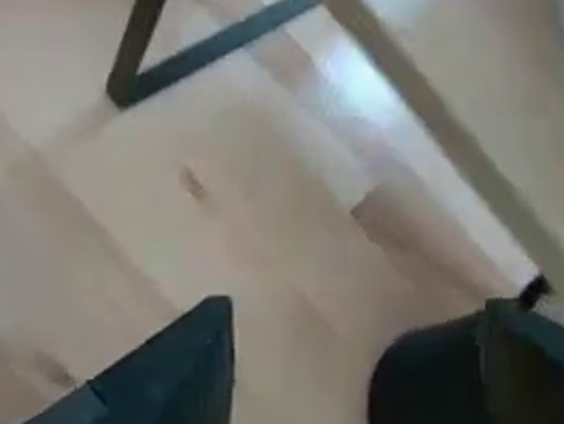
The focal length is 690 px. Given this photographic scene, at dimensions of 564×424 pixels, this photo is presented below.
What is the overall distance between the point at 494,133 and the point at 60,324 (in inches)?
6.81

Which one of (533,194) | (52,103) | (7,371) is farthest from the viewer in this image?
(52,103)

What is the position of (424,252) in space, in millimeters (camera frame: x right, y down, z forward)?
(69, 19, 333)

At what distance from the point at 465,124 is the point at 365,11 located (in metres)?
0.038

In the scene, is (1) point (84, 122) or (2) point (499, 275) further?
(2) point (499, 275)

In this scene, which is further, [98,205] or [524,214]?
[98,205]

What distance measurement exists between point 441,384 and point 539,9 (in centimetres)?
14.3

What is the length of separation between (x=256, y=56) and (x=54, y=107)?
0.099m

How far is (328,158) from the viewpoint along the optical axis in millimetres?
332

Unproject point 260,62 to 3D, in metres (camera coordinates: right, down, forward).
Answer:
(-0.010, -0.072, 0.336)

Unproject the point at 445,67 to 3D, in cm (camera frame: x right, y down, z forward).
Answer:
(4.2, -3.7, 17.4)

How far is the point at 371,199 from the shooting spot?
33.2cm

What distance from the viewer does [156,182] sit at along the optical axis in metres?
0.295

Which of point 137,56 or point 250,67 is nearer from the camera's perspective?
point 137,56

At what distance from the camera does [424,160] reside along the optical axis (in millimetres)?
353

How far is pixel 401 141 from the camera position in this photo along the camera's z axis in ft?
1.153

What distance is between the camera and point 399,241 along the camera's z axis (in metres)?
0.329

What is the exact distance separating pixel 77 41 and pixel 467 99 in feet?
0.635

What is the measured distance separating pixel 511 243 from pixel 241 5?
183 mm

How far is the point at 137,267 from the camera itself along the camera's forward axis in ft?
0.917

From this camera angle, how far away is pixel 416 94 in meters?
0.176

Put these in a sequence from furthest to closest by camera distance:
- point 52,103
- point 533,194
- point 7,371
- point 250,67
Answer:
point 250,67 → point 52,103 → point 7,371 → point 533,194

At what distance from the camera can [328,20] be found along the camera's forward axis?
362mm
